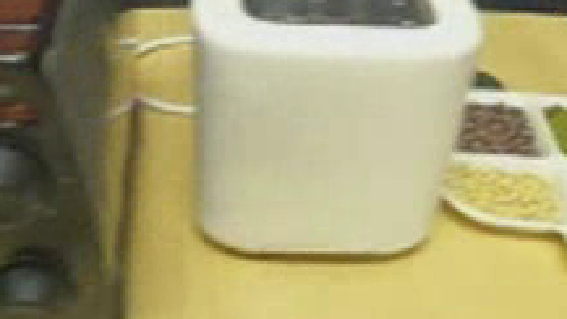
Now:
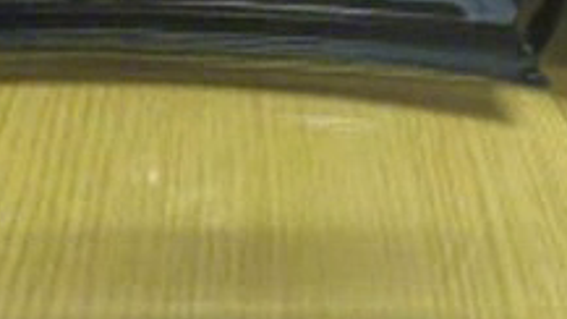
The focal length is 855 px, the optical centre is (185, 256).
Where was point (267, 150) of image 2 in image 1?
out of view
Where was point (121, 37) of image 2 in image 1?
out of view
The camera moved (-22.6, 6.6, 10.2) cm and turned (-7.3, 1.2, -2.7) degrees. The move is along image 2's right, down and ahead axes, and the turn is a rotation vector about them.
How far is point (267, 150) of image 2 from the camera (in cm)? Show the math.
Match in image 1: out of view, so can't triangulate
Depth by eye ≈ 28.7 cm
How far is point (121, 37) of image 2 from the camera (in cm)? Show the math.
Match in image 1: out of view, so can't triangulate
Depth by eye ≈ 28.6 cm
